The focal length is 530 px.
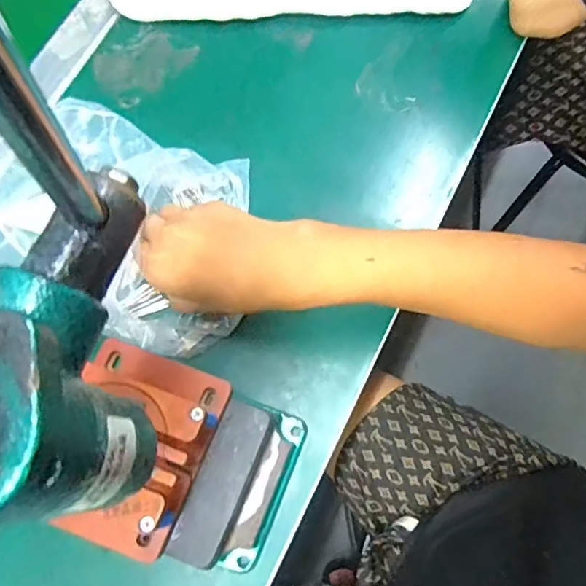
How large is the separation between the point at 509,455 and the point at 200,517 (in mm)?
342

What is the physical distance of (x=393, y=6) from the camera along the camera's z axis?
0.491 m

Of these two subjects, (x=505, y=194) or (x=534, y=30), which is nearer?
(x=534, y=30)

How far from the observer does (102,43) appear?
50.2 centimetres

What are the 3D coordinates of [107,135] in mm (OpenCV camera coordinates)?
(-145, -124, 445)

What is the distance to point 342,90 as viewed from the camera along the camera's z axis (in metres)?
0.481

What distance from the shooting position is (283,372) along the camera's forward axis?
0.406 metres

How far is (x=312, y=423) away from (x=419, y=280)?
13.6 cm

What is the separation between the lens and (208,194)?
453 millimetres

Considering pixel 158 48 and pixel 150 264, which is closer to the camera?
pixel 150 264

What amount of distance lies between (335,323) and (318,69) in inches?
9.25

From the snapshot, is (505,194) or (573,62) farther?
(505,194)

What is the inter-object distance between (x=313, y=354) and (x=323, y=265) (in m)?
0.101

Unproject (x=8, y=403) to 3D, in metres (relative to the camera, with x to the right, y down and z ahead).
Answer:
(-0.070, 0.028, 0.138)

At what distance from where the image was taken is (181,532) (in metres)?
0.317

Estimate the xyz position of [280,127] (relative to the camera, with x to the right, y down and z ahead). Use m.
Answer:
(-0.009, -0.144, 0.479)

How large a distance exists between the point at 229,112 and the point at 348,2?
0.147 metres

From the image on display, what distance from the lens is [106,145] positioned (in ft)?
1.450

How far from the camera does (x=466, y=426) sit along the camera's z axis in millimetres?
549

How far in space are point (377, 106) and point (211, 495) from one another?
1.138 ft

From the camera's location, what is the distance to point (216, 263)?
0.339 meters

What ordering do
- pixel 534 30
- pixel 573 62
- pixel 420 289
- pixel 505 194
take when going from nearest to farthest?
pixel 420 289
pixel 534 30
pixel 573 62
pixel 505 194

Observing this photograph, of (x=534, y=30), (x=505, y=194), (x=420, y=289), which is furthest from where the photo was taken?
(x=505, y=194)
